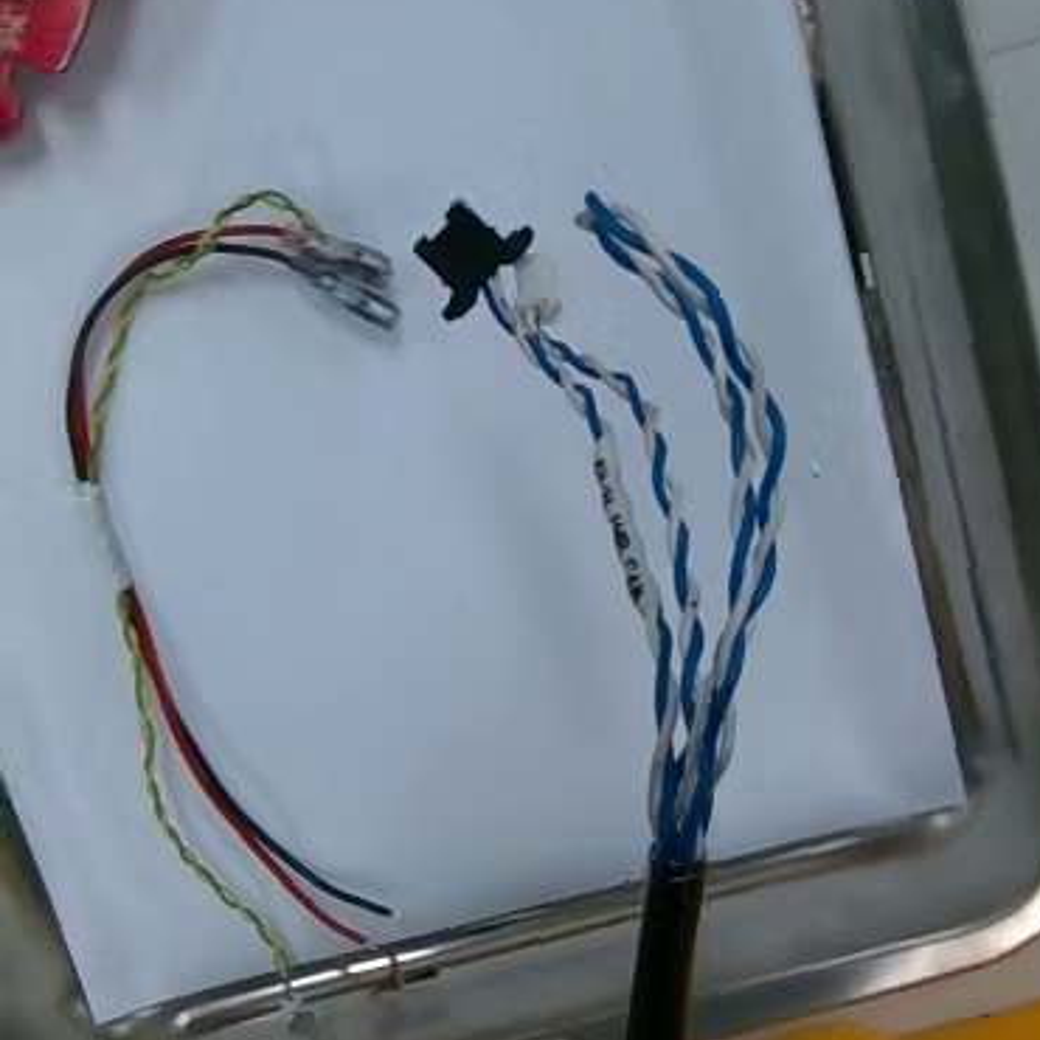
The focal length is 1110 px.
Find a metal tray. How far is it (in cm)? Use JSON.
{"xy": [900, 108], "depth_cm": 21.0}
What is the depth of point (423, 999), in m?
0.255
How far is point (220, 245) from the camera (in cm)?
22.2
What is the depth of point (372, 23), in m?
0.216
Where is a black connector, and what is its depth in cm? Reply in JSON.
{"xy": [465, 251], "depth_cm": 22.7}
